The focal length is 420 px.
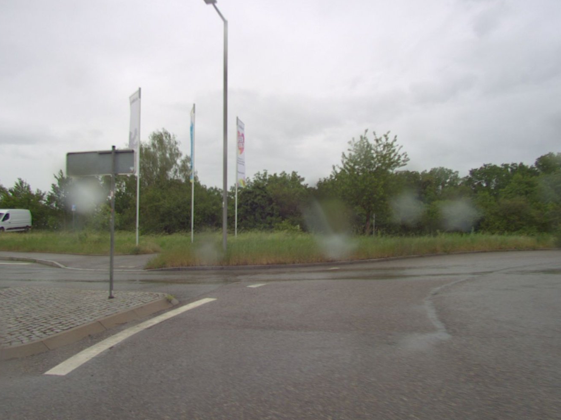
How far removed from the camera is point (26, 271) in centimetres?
1405

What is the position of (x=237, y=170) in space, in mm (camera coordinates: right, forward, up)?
(-2641, 25928, 2336)

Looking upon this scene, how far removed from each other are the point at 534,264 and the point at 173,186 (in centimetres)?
3492

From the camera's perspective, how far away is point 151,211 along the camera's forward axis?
39295 mm

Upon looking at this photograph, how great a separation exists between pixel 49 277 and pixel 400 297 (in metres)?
10.1

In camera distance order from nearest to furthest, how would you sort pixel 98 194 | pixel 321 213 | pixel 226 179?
pixel 226 179
pixel 321 213
pixel 98 194

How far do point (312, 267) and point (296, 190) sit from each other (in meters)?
49.6

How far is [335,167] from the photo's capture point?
2799 cm

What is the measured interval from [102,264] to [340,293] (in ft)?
34.3

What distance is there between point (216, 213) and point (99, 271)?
25.2m

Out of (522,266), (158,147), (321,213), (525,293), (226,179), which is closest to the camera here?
(525,293)

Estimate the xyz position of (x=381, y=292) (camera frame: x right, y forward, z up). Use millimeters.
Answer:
(1977, 8496, -1593)

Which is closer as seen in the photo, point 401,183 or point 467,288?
point 467,288

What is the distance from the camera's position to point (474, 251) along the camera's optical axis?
18.1m

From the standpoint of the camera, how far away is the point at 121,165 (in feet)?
24.8

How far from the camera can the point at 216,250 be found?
15.1 meters

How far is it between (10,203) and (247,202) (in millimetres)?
26504

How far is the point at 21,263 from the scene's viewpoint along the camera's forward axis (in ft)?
55.6

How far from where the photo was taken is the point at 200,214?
38644mm

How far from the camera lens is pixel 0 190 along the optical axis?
42004 mm

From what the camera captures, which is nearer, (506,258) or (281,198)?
(506,258)

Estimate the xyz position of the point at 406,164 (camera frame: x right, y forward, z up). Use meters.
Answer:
(8.09, 28.21, 2.81)
